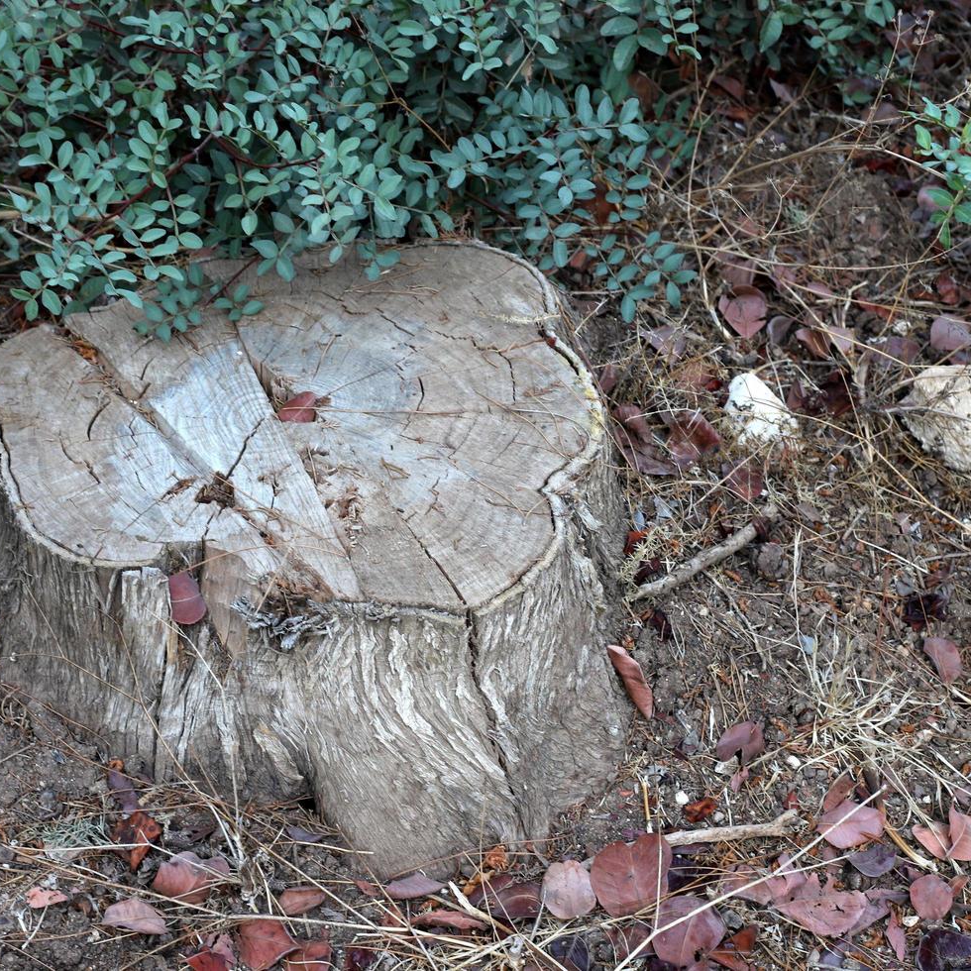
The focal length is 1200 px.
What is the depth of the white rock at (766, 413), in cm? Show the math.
Endpoints: (725, 411), (790, 411)
Real size ~ 15.4 cm
Size in pixels = 790 - 725 = 65 px
Depth = focal length * real size / size in pixels = 1200 * 15.4 / 65 = 284.3 cm
